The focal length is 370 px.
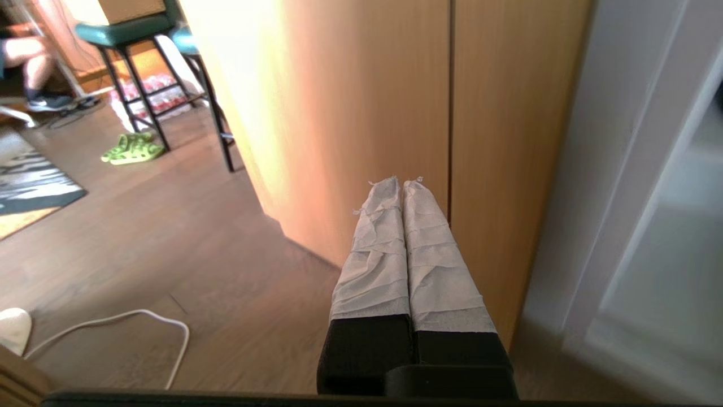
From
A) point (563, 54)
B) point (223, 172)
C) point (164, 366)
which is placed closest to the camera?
point (563, 54)

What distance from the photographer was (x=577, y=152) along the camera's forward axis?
0.575 metres

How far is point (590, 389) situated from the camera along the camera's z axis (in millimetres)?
775

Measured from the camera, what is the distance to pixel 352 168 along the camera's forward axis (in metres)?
0.778

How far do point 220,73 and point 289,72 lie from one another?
0.318 m

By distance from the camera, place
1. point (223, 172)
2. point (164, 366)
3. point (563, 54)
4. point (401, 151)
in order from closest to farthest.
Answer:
point (563, 54) < point (401, 151) < point (164, 366) < point (223, 172)

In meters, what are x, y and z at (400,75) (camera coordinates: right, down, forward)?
(0.059, -0.202, 0.558)

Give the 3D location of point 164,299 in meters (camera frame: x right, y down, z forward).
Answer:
(-0.627, 0.291, 1.156)

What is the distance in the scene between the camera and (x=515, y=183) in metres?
0.535

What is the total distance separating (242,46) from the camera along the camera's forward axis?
802 mm

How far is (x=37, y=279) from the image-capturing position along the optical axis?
4.352 ft

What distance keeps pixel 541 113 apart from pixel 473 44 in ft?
0.398

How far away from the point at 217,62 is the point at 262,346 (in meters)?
0.742

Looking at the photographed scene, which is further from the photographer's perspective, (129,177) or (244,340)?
(129,177)

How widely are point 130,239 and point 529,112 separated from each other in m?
1.507

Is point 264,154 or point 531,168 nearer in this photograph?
point 531,168

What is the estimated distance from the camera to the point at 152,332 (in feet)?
3.468

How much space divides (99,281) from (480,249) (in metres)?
1.291

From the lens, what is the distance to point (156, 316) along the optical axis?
109.9 cm

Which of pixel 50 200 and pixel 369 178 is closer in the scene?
pixel 369 178

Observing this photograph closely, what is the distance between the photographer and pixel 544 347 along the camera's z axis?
2.793ft

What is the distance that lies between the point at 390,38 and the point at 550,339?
74.8 cm

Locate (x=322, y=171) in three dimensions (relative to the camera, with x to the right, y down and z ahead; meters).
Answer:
(-0.092, -0.086, 0.870)
